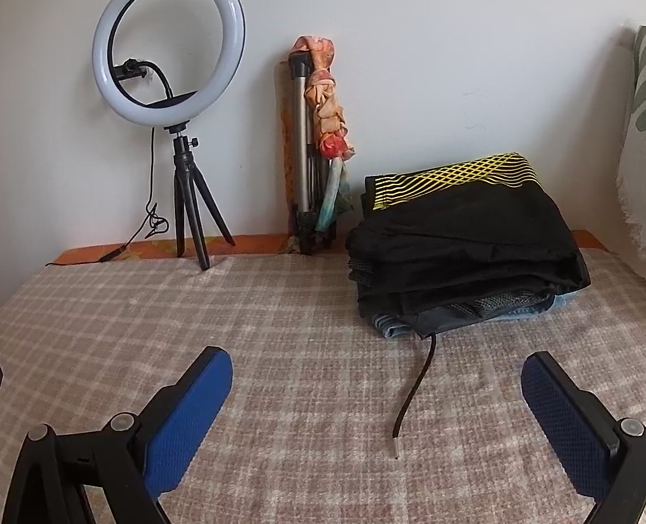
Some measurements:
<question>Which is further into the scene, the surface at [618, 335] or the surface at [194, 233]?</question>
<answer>surface at [194, 233]</answer>
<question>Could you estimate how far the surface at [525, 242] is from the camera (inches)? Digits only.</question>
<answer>11.8</answer>
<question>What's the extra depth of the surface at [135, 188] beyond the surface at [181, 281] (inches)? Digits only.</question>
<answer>4.5</answer>
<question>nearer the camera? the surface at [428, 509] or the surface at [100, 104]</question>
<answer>surface at [428, 509]</answer>
